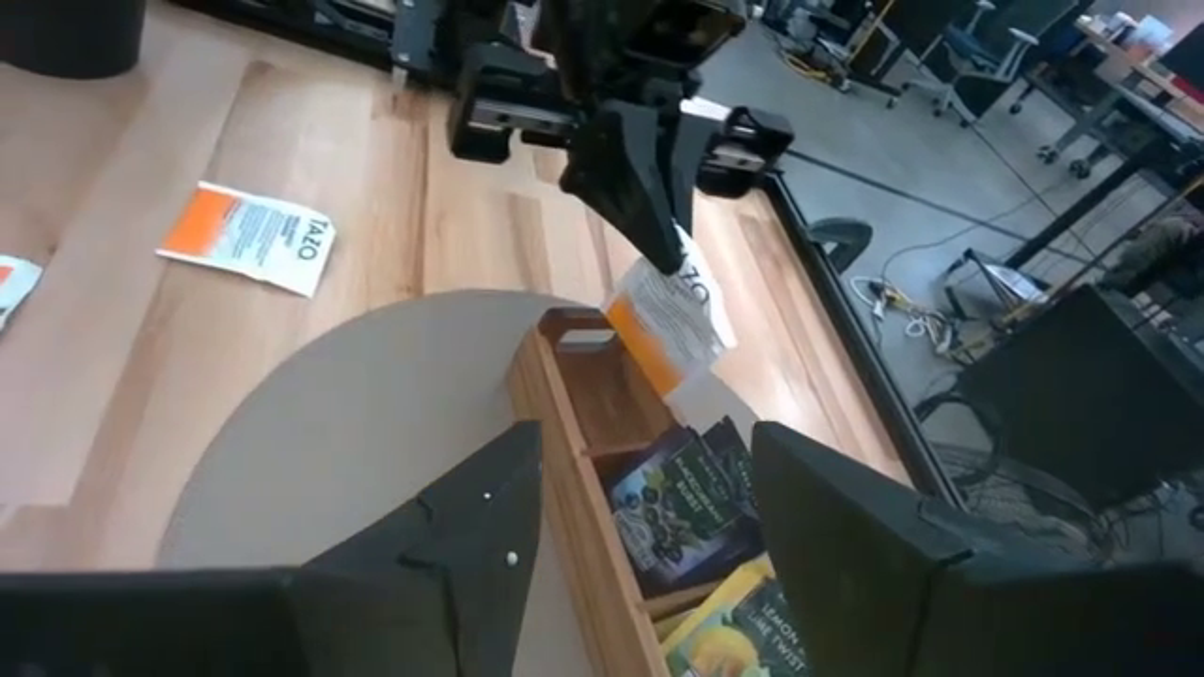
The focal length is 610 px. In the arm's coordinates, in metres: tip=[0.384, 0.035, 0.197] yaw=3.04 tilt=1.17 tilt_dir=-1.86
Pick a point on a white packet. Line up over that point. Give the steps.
White packet: at (245, 234)
Going straight down, the gripper lands: below the picture
Error right in the picture ≈ -0.152 m
Error up in the picture ≈ 0.227 m
Picture right, in the arm's axes = (cos(yaw), sin(yaw)) = (cos(3.04), sin(3.04)) = (-0.995, 0.101)
Picture up, in the arm's axes = (-sin(yaw), cos(yaw)) = (-0.101, -0.995)
Move = error right × picture right + error up × picture up = -0.152 × (-0.995, 0.101) + 0.227 × (-0.101, -0.995) = (0.128, -0.241) m
New position = tip + move = (0.384, 0.035) + (0.128, -0.241) = (0.512, -0.206) m
Length of the move = √(0.128² + (-0.241)²) = 0.273 m
Already lined up (within 0.02 m)? 0.273 ≥ 0.02, so no
